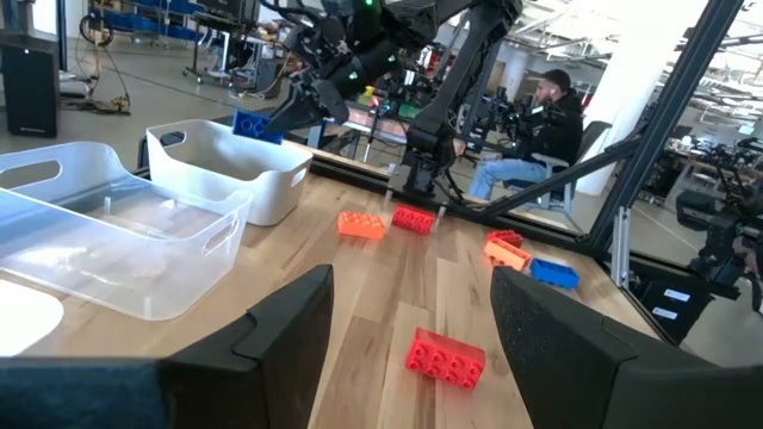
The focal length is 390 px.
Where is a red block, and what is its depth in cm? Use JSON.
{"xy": [445, 356], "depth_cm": 32.3}
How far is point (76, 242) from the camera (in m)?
0.280
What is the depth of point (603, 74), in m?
3.926
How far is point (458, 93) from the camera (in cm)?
61.2
